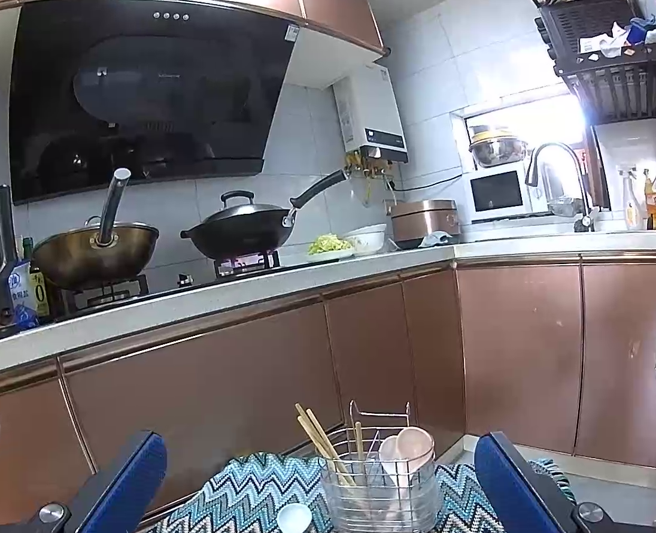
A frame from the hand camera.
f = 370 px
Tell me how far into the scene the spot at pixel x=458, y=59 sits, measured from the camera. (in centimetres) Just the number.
162.1

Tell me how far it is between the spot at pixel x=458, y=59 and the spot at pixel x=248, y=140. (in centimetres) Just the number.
120.4

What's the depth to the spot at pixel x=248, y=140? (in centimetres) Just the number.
125.5

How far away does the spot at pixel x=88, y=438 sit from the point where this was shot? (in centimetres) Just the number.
46.9

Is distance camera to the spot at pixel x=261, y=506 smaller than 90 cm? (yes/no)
Yes.

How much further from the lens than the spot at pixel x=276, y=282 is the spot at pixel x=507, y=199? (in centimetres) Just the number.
80.0

